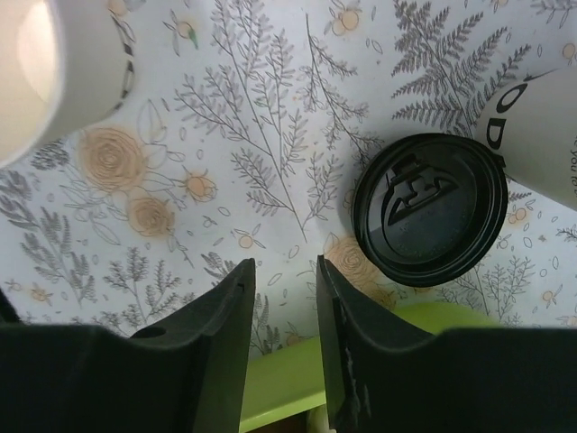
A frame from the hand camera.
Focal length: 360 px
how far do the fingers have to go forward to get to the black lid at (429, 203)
2.6 in.
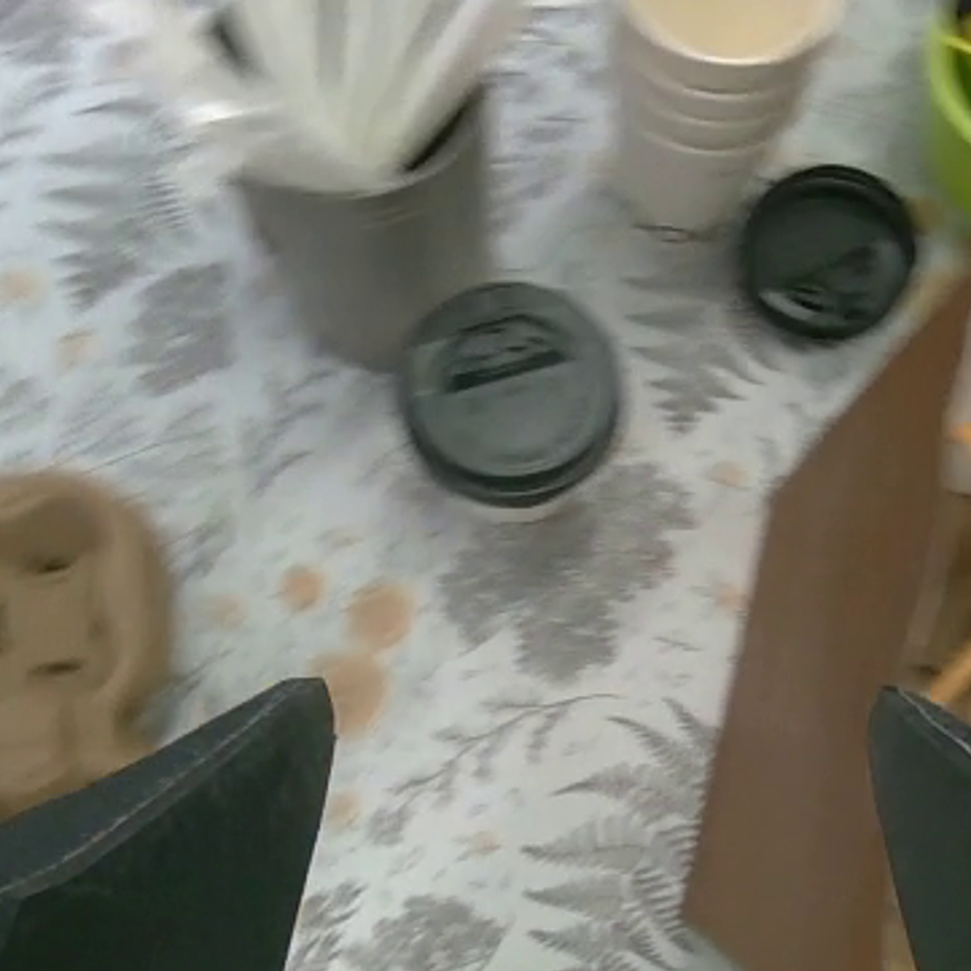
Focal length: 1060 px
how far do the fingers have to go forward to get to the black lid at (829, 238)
15.6 in.
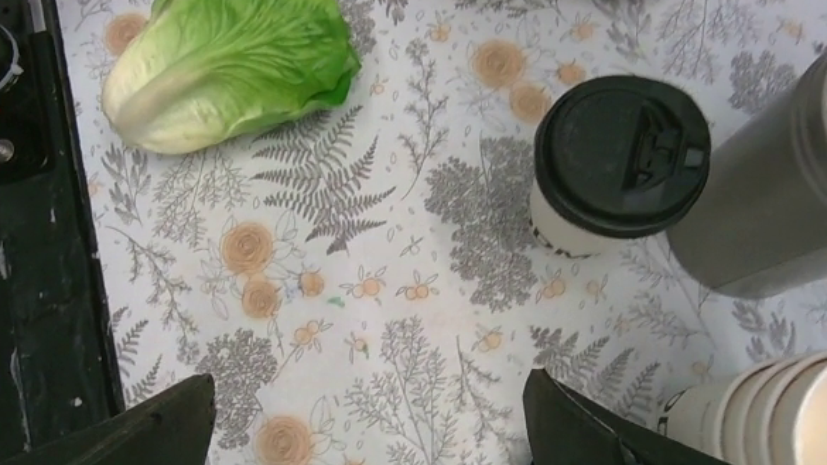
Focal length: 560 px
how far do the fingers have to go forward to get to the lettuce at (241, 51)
10.7 in.
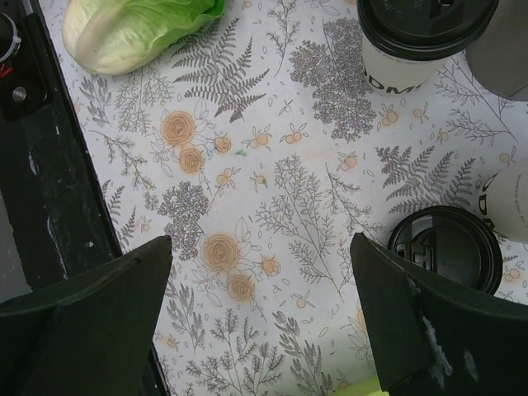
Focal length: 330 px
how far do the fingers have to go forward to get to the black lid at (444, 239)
3.1 in.
